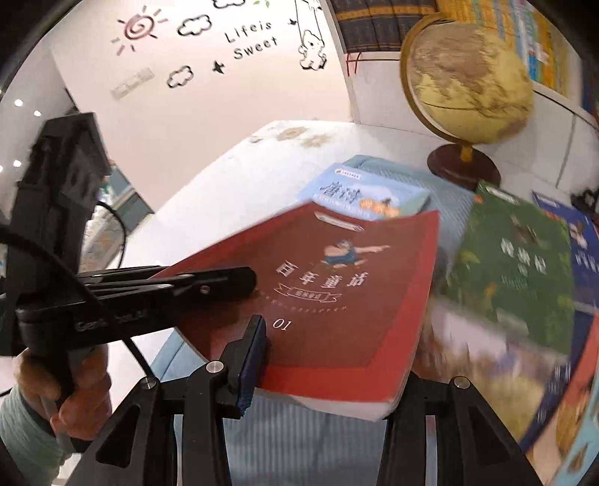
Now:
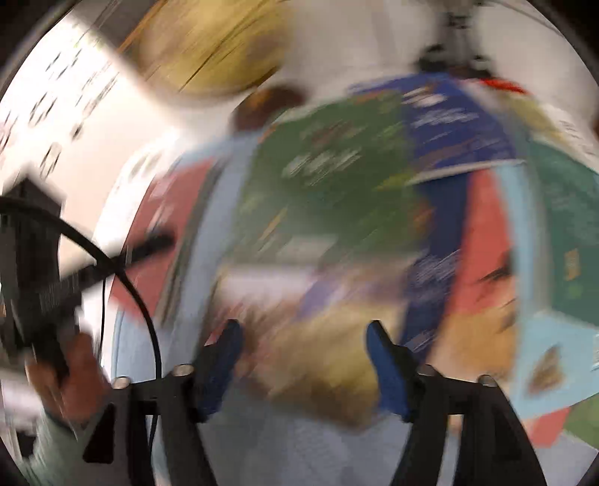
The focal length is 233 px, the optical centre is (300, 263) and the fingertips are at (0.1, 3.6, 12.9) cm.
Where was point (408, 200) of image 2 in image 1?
[567, 318]
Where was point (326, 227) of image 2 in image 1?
[523, 311]
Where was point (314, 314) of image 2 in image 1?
[501, 376]
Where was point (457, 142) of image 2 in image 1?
[592, 286]
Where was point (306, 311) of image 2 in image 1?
[497, 372]
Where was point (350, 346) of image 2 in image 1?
[512, 407]
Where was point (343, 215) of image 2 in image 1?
[534, 308]
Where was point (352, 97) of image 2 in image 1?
[540, 207]
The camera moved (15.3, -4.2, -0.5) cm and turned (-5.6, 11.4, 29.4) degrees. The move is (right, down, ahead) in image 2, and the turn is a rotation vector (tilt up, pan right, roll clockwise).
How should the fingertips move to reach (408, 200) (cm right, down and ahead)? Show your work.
In image 1: (567, 318)
Lens distortion: too large to triangulate
Depth ≈ 15.9 cm
Right of the camera ≈ 8.2 cm
Down from the camera ≈ -4.8 cm
From the fingertips = (right, down, depth) - fingertips = (8.2, -4.8, 15.9) - (0.1, 3.6, 12.9) = (8.1, -8.4, 3.0) cm
Would closing now pinch that exact spot? no
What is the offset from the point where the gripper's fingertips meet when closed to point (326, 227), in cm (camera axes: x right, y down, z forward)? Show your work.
In image 1: (523, 311)
Lens distortion: too large to triangulate
Depth ≈ 17.2 cm
Right of the camera = (x - centre x) · depth / focal length = (326 - 300) · 17.2 / 233 = 1.9 cm
Down from the camera = (y - centre y) · depth / focal length = (227 - 263) · 17.2 / 233 = -2.7 cm
From the fingertips = (right, down, depth) - fingertips = (1.9, -2.7, 17.2) - (0.1, 3.6, 12.9) = (1.8, -6.3, 4.3) cm
Would closing now pinch that exact spot? no
